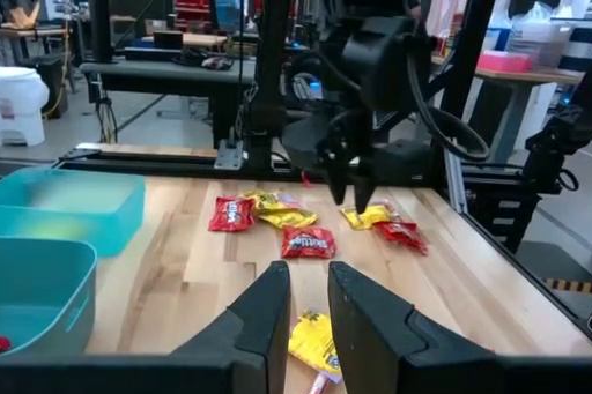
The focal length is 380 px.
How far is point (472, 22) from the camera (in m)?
0.626
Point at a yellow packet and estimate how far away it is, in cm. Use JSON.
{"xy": [377, 214], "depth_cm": 61.0}
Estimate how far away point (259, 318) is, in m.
0.070
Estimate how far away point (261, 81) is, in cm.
64.1
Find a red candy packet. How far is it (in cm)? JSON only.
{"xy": [232, 218], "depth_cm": 56.1}
